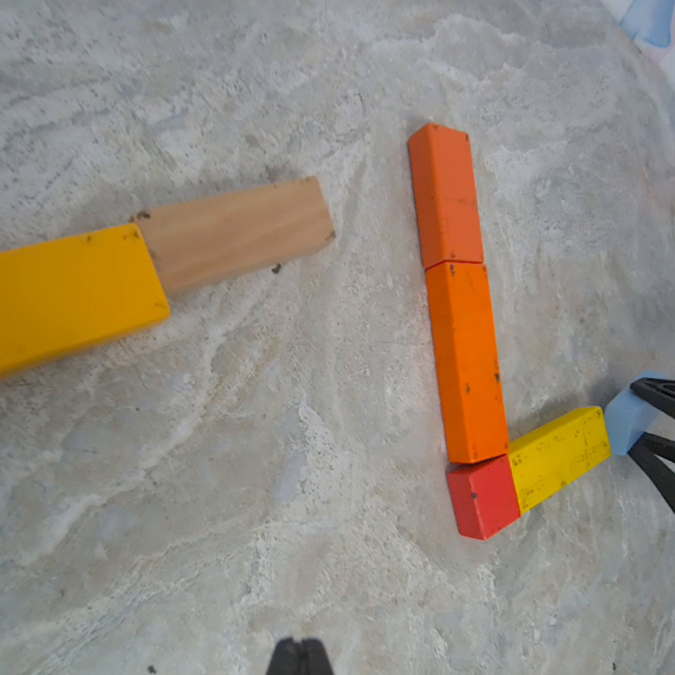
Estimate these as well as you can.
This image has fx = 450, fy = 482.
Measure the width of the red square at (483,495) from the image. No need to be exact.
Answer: It measures about 3 centimetres.
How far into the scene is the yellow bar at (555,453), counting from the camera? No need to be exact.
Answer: 24 centimetres from the camera.
